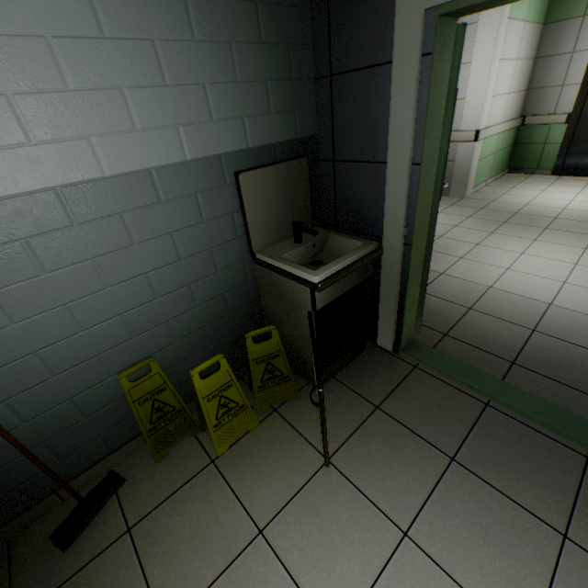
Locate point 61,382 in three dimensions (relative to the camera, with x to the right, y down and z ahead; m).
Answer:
(-1.20, 0.46, 1.51)

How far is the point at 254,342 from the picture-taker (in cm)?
191

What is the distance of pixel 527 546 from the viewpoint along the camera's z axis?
133 cm

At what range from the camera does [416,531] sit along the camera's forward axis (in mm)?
1417

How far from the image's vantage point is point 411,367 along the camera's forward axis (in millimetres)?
2270

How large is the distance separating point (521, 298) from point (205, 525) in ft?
10.5

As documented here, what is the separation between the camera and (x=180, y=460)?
72.5 inches

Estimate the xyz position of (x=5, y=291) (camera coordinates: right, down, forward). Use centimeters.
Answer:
(-122, -1, 125)

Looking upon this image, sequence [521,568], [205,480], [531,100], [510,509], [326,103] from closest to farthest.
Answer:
[521,568], [510,509], [205,480], [326,103], [531,100]

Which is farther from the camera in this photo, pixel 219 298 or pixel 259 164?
pixel 219 298

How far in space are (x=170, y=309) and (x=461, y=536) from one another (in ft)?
6.24

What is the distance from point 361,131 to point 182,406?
6.83ft

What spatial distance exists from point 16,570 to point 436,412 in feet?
7.97

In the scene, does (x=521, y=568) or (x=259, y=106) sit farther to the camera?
(x=259, y=106)

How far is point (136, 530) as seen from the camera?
1547 millimetres

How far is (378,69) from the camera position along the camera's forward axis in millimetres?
1603

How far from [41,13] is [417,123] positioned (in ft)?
5.43

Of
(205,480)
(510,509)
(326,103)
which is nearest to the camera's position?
(510,509)

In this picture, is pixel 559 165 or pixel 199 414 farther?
pixel 559 165

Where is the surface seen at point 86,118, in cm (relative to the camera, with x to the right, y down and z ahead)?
(-87, -74, 124)

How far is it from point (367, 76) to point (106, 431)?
2.57 meters

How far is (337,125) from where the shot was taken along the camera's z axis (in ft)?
6.35

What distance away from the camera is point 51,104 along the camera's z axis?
116 centimetres
